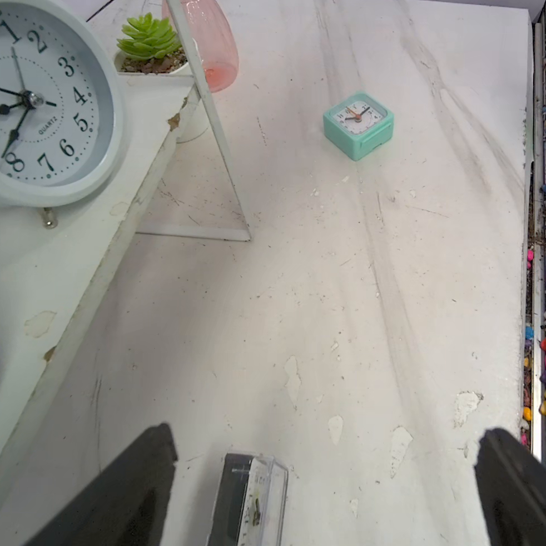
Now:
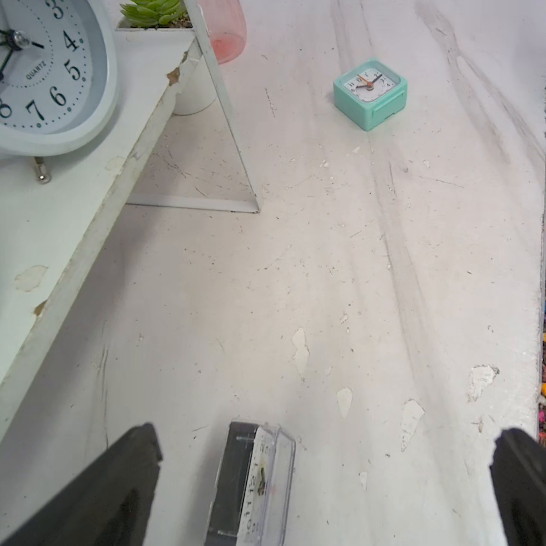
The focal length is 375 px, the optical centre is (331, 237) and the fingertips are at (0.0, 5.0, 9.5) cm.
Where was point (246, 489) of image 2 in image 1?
[242, 520]
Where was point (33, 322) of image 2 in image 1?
[43, 368]
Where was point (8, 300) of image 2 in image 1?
[18, 345]
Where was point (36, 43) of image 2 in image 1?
[49, 101]
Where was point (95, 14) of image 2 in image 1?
[102, 69]
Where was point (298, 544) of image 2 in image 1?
out of view
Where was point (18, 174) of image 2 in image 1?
[24, 219]
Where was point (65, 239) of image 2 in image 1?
[72, 285]
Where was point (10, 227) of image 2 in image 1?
[19, 272]
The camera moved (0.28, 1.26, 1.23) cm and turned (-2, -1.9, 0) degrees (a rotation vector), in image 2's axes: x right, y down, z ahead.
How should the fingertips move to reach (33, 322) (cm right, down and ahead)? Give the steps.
In image 1: (43, 368)
Lens distortion: small
Corrected for the turn = (43, 368) rotated by (2, 1.9, 0) degrees = (65, 351)
Parallax in x = 65 - 33 = 32 px
Pixels from centre = 65 - 331 = -266 px
Depth = (focal length · move right - pixels from centre · move ahead) / parallax = (375 · 0.28 - (-266) · 1.23) / 32 = (105 - (-327.18)) / 32 = 432.18 / 32 = 13.5 cm
Right of the camera ≈ -10.7 cm
Down from the camera ≈ 2.9 cm
From the fingertips = (right, down, depth) - fingertips = (-10.7, 2.9, 13.5) - (0.0, 5.0, 9.5) = (-10.7, -2.1, 4.0) cm
Would closing now pinch that exact spot? no
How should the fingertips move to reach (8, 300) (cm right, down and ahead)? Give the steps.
In image 1: (18, 345)
Lens distortion: small
Corrected for the turn = (18, 345) rotated by (2, 1.9, 0) degrees = (41, 328)
Parallax in x = 41 - 8 = 33 px
Pixels from centre = 41 - 331 = -290 px
Depth = (focal length · move right - pixels from centre · move ahead) / parallax = (375 · 0.28 - (-290) · 1.23) / 33 = (105 - (-356.7)) / 33 = 461.7 / 33 = 14.0 cm
Right of the camera ≈ -12.1 cm
Down from the camera ≈ 2.2 cm
From the fingertips = (right, down, depth) - fingertips = (-12.1, 2.2, 14.0) - (0.0, 5.0, 9.5) = (-12.1, -2.8, 4.5) cm
Would closing now pinch that exact spot? no
